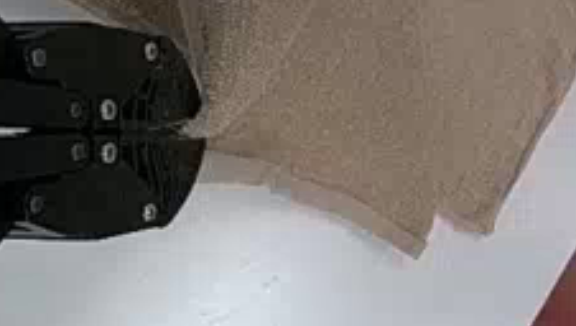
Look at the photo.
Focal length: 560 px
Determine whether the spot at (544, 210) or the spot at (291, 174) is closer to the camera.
spot at (291, 174)

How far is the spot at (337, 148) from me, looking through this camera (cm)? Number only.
36.4

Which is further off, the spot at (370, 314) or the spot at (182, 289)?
spot at (370, 314)

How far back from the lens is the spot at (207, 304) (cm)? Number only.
35.8

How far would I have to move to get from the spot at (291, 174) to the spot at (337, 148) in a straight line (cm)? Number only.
3.5

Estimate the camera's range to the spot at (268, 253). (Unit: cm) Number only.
36.9

